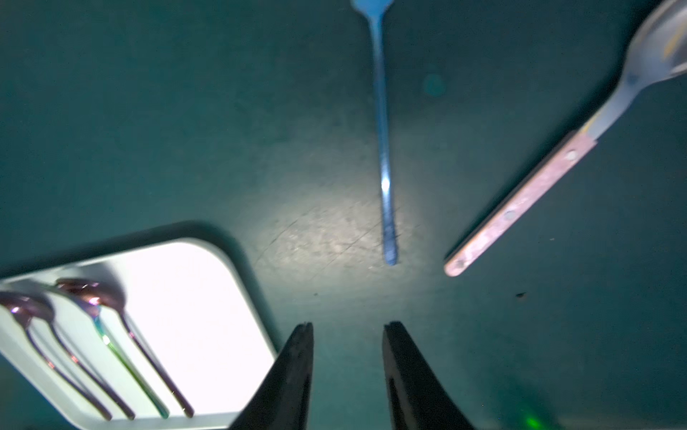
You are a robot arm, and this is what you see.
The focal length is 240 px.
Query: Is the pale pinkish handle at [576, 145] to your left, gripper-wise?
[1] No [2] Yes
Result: [1]
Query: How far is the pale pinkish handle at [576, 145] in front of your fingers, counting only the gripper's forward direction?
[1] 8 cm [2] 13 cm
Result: [1]
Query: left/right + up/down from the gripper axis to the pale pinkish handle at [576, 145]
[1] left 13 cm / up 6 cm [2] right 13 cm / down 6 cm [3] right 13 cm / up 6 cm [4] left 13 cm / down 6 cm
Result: [3]
